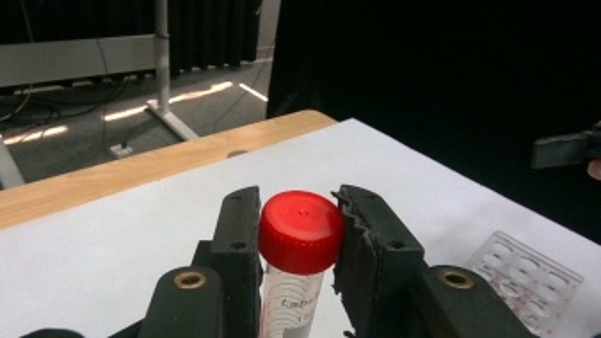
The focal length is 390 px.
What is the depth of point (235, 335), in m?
0.076
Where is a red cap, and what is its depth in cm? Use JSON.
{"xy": [301, 219], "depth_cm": 8.7}
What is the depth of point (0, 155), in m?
1.472
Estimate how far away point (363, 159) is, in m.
0.600
